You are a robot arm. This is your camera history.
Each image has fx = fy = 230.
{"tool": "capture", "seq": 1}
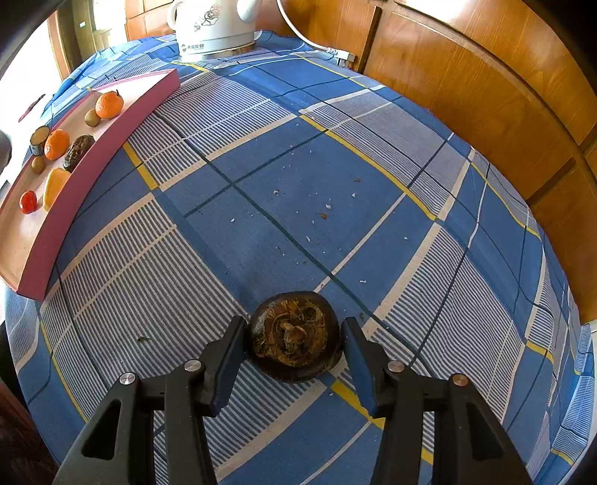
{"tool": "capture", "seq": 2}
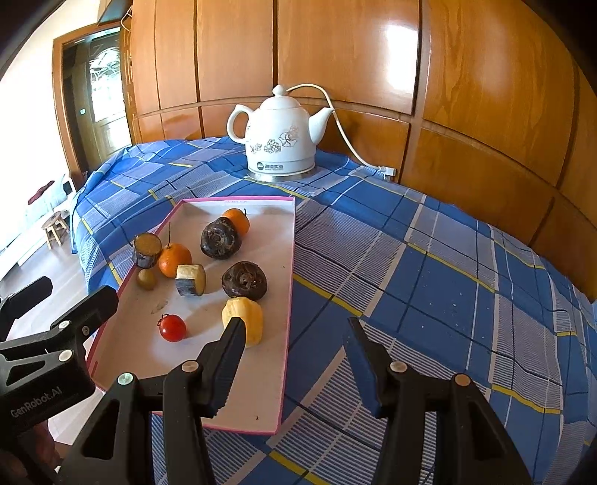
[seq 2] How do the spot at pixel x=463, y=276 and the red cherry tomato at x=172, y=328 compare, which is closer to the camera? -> the red cherry tomato at x=172, y=328
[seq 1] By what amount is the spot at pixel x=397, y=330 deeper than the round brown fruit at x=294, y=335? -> 2.8cm
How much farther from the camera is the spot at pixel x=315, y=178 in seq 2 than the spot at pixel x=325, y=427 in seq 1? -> 35.4cm
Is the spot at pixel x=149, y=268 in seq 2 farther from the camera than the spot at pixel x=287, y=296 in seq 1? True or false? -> true
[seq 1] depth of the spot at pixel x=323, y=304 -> 11.4cm
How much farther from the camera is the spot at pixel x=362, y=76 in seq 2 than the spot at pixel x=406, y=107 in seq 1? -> 12.8cm
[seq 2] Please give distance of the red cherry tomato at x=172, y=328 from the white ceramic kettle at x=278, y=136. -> 36.3cm
